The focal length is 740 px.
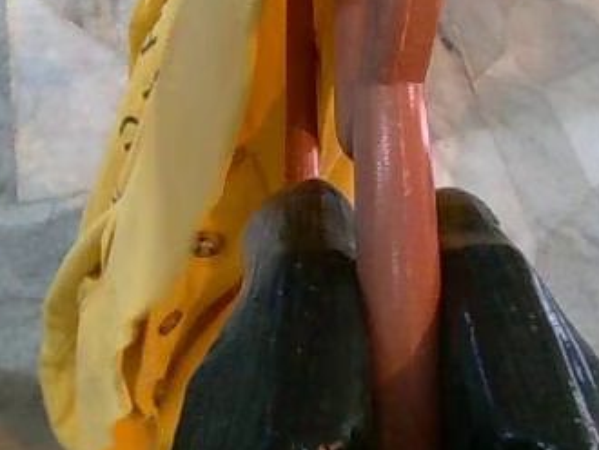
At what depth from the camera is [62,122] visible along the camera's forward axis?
85.6 cm

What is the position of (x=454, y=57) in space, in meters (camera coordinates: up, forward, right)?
(0.240, 1.038, 0.223)

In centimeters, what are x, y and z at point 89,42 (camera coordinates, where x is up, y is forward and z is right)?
(22.5, 90.7, -25.8)

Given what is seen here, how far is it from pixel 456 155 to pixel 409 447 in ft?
3.071

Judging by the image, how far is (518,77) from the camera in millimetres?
1051

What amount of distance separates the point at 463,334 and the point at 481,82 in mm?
1021

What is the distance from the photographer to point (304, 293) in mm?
66

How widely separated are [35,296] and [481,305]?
769 millimetres

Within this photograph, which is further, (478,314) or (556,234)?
(556,234)

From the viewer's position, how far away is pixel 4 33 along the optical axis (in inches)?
34.82

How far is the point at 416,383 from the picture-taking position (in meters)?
0.065

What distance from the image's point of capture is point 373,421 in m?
0.065

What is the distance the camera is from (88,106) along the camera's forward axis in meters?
0.873

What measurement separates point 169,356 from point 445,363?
0.308ft

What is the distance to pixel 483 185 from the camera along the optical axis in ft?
3.156

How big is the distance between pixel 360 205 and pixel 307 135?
49 millimetres

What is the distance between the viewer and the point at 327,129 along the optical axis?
0.119m

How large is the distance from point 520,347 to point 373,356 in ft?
0.042

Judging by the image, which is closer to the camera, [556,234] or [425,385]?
[425,385]

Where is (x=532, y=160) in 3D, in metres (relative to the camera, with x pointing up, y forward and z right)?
(0.088, 0.999, 0.322)
